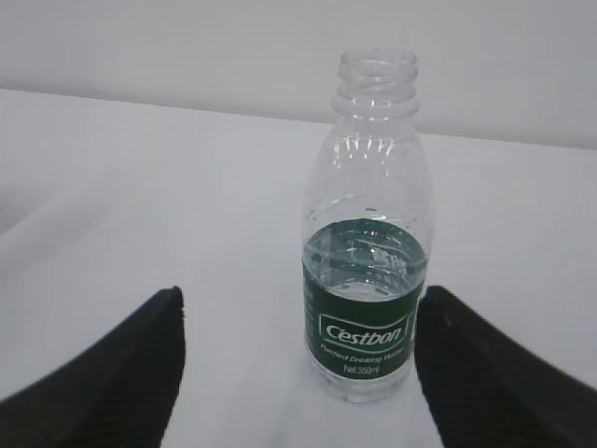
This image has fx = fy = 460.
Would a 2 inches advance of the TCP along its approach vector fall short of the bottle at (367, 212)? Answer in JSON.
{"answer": true}
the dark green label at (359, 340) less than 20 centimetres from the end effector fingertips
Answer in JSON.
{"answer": true}
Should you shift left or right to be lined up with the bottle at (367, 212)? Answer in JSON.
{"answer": "right"}
